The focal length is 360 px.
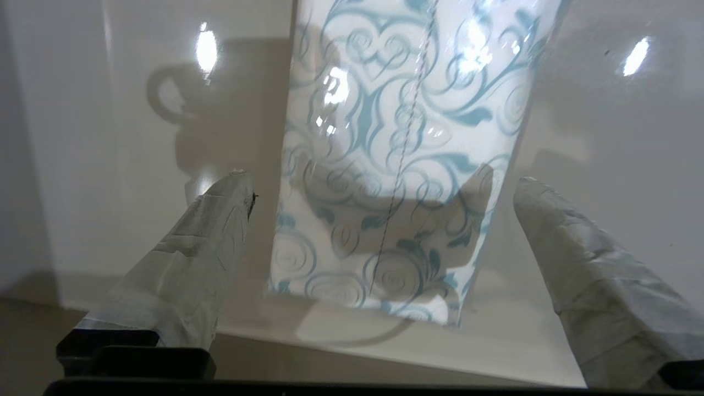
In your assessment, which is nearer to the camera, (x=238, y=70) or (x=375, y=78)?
(x=375, y=78)

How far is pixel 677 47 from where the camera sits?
0.599ft

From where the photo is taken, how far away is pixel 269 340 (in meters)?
0.246

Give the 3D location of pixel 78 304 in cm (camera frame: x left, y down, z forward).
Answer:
(20.0, 7.3, 25.7)

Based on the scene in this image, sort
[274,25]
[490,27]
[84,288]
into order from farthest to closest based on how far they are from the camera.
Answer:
[84,288] > [274,25] > [490,27]

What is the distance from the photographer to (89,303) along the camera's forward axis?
0.256 metres

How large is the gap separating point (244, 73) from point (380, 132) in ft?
0.310

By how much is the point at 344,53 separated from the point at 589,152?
15.2 cm

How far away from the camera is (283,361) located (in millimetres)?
233

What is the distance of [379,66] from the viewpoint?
0.141 m

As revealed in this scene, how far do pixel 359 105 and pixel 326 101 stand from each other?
0.046 feet

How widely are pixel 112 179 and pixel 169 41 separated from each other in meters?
0.094

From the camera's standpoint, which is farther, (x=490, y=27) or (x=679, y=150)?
(x=679, y=150)

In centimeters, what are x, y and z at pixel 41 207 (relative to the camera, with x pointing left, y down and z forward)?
(20.5, 0.3, 23.2)

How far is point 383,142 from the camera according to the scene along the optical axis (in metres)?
0.150

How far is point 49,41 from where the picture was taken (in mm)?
195

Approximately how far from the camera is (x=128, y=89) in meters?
0.201
